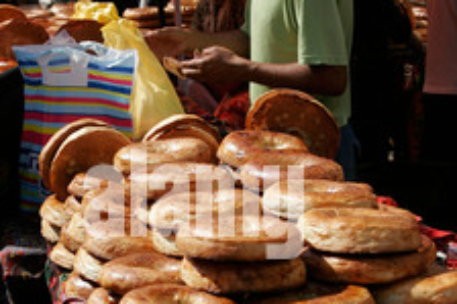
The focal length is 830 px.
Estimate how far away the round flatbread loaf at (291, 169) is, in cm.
257.4
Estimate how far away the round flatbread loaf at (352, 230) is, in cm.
203.5
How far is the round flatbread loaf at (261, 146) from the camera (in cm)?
288.6
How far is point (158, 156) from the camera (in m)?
2.895
